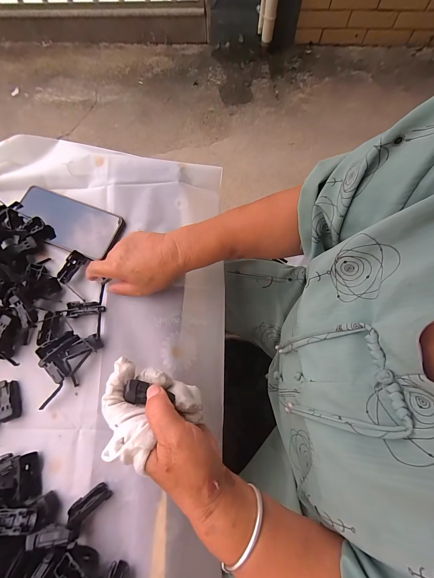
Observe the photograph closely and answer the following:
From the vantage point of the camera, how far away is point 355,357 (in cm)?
22.8

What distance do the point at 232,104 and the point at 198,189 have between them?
1.033 m

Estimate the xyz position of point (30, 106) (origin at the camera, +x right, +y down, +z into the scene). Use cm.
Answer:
(-83.2, -81.2, 118.1)

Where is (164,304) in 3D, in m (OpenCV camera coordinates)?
(-0.072, 0.021, 0.364)

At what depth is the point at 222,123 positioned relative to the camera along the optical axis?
1128 millimetres

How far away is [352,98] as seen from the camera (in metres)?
1.147

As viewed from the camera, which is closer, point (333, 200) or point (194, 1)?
point (333, 200)

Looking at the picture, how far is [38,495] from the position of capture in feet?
1.008

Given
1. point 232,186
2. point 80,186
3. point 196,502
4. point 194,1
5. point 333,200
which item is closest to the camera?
point 196,502

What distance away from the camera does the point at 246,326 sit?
1.548ft

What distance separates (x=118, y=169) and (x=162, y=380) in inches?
13.29

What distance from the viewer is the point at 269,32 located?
3.781 feet

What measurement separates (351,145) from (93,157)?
106.8 centimetres

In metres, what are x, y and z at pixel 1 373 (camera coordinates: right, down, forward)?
(-0.281, 0.111, 0.346)

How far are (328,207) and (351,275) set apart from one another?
8.5 centimetres

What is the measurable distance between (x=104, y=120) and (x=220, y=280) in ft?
3.922

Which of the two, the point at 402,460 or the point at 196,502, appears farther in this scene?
the point at 196,502

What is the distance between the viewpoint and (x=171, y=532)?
0.297 meters

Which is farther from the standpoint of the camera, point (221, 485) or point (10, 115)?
point (10, 115)

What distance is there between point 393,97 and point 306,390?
1.400 metres

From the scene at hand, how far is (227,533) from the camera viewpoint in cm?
21.0

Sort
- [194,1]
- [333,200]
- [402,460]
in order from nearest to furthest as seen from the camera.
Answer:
1. [402,460]
2. [333,200]
3. [194,1]

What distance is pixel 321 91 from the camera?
1158 millimetres
